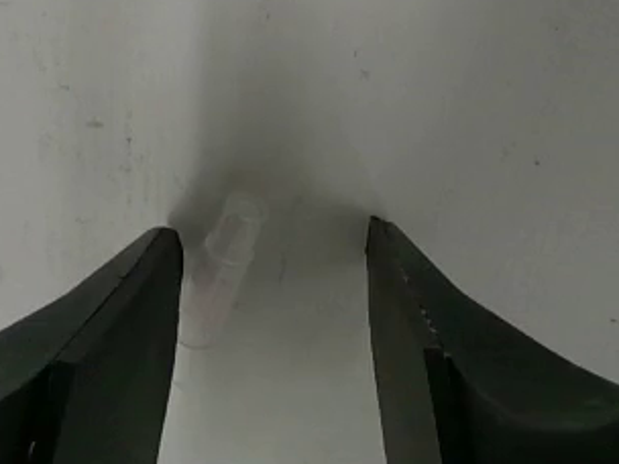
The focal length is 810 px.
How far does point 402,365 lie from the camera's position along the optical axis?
89 mm

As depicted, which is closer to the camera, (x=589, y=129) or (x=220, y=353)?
(x=589, y=129)

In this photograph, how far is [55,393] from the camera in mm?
78

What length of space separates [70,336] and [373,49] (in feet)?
0.21

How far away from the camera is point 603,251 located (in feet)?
0.48

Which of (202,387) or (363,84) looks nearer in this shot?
(363,84)

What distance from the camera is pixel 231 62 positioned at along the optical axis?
130 millimetres

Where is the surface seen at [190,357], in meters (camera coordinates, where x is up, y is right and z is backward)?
(-0.026, -0.025, -0.172)

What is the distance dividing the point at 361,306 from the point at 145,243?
0.05m

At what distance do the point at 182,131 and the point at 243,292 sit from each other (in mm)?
37

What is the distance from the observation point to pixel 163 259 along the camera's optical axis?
0.13 meters

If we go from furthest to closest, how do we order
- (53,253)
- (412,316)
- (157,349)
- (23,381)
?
1. (53,253)
2. (157,349)
3. (412,316)
4. (23,381)

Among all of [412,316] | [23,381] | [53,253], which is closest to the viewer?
[23,381]

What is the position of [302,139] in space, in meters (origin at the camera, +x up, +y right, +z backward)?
(0.016, -0.001, -0.138)

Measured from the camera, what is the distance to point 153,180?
14.5 centimetres

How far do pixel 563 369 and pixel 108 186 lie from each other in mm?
92

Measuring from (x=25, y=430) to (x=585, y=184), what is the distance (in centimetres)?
10.3

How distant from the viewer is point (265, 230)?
0.15 meters

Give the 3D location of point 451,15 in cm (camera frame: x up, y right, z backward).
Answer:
(3.4, 2.2, -12.2)

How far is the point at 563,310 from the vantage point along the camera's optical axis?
0.515ft

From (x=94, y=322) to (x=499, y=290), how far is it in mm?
84

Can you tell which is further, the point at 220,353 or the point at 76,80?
the point at 220,353

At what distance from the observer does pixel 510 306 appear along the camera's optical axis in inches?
6.20
